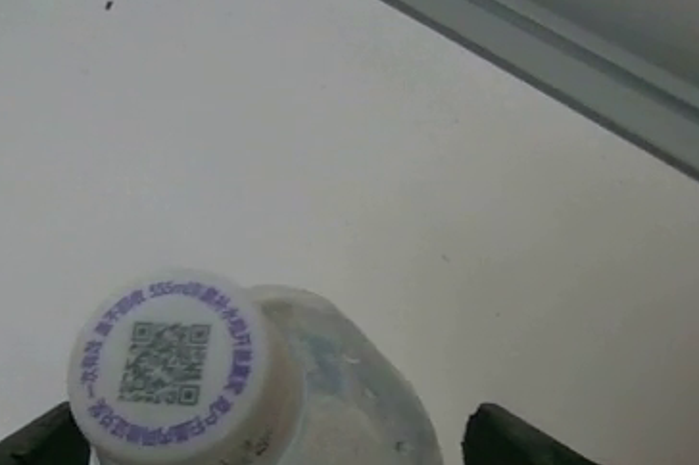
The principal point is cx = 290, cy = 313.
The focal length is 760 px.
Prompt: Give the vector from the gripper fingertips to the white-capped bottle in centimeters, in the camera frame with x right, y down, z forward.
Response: (0.0, 0.0, -3.8)

